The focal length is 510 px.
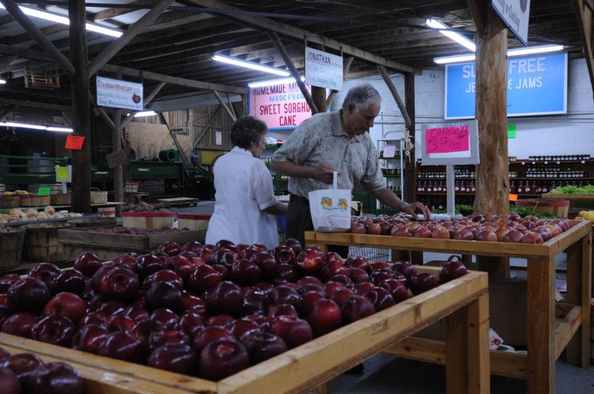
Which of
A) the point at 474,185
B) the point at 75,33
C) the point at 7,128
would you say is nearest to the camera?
the point at 75,33

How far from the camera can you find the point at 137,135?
20156 mm

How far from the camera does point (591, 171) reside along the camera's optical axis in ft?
41.4

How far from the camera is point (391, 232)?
303 centimetres

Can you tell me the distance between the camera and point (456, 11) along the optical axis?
30.8ft

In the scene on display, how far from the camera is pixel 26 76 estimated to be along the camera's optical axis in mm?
9375

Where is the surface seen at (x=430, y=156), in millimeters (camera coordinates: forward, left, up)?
(3797, -991, 300)

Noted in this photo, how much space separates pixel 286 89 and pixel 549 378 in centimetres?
1246

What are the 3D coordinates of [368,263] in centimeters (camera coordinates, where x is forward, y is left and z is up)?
(192, -27, -25)

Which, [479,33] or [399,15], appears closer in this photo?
[479,33]

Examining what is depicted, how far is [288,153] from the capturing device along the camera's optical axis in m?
3.54

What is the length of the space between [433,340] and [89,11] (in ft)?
29.9

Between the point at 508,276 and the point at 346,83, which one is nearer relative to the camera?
the point at 508,276

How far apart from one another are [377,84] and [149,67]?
7055mm

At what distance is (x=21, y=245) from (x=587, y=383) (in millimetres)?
4719

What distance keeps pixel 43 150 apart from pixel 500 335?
23.2m

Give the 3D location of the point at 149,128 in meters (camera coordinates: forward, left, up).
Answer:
(20.53, 5.92, 2.74)

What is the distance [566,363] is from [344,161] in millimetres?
2123

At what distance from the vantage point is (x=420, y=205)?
3.31m

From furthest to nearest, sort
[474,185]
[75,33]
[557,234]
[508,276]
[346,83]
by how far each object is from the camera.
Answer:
1. [346,83]
2. [474,185]
3. [75,33]
4. [508,276]
5. [557,234]

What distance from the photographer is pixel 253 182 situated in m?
3.48

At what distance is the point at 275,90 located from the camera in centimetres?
1462

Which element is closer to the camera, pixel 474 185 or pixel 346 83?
pixel 474 185
